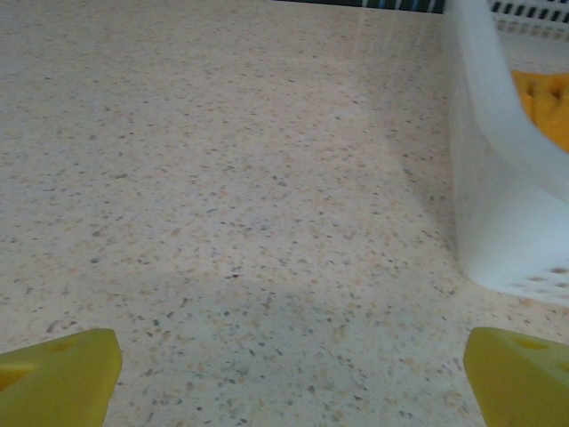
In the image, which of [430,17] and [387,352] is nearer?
[387,352]

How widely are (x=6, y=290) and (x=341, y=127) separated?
0.731 feet

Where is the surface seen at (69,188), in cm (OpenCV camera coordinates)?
(-13.2, -1.8, 21.0)

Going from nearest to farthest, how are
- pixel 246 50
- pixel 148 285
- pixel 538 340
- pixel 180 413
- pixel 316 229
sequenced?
pixel 538 340 < pixel 180 413 < pixel 148 285 < pixel 316 229 < pixel 246 50

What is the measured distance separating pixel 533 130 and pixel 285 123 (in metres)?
0.18

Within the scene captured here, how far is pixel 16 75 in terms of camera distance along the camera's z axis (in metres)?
0.28

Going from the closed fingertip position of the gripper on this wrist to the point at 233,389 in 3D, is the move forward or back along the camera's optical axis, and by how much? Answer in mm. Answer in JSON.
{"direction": "forward", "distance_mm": 54}

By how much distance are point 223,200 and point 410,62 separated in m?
0.23

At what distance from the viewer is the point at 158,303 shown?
0.552ft

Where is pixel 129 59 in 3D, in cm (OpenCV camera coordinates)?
(-13.7, -13.8, 30.2)

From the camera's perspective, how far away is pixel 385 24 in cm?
36.4

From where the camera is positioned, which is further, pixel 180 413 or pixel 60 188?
pixel 60 188

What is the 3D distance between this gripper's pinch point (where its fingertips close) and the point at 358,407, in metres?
0.07

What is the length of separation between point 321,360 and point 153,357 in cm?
7.5

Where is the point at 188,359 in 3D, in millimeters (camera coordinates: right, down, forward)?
(-43, 63, 153)

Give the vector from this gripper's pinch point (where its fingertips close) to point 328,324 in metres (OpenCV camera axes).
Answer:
(0.019, 0.016, 0.073)

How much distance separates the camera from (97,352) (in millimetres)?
84

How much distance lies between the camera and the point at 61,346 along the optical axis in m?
0.08

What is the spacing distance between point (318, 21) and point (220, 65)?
130mm

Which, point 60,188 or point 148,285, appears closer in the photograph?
point 148,285

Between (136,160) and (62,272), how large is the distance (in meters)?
0.08

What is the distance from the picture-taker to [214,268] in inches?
7.15

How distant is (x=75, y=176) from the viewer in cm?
21.6

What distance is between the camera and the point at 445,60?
318 mm

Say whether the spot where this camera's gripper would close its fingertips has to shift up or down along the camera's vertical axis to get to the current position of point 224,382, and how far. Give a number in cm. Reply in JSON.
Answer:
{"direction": "down", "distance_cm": 3.6}

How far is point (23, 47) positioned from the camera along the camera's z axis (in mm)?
305

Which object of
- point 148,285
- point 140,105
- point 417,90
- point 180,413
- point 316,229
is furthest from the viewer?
point 417,90
